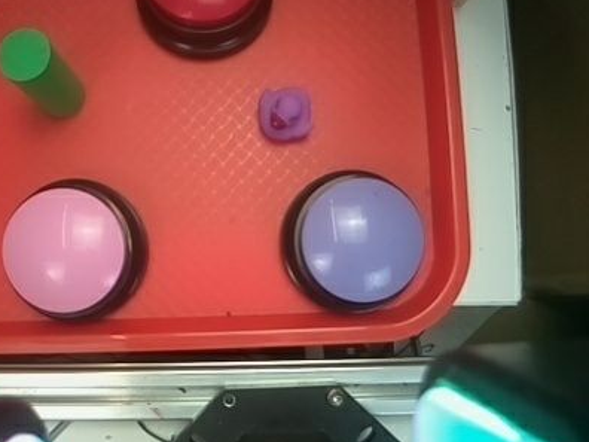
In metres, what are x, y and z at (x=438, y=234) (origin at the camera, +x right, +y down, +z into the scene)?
(0.091, 0.008, 0.319)

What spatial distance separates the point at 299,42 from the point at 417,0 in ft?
0.280

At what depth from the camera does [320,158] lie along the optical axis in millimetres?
319

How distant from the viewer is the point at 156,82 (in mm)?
313

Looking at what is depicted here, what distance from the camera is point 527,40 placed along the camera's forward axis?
0.345 m

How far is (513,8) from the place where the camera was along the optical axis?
13.71 inches

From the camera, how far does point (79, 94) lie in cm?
29.5

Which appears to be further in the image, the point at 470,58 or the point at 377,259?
the point at 470,58

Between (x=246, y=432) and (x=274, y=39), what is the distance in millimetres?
244

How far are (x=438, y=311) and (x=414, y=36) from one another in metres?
0.181

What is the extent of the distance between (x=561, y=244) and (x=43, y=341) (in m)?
0.334

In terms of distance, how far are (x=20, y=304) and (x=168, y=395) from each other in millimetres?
110

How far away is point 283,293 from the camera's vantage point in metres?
0.305

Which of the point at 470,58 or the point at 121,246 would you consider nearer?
the point at 121,246

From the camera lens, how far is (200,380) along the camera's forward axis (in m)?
0.279

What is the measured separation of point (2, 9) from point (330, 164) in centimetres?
24.1

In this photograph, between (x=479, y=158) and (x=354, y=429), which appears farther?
(x=479, y=158)

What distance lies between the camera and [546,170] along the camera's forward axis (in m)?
0.336

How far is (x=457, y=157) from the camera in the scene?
0.318 m

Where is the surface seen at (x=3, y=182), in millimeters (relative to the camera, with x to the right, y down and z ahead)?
(-184, -26, 293)

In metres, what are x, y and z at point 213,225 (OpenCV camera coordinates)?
(-0.050, 0.002, 0.306)
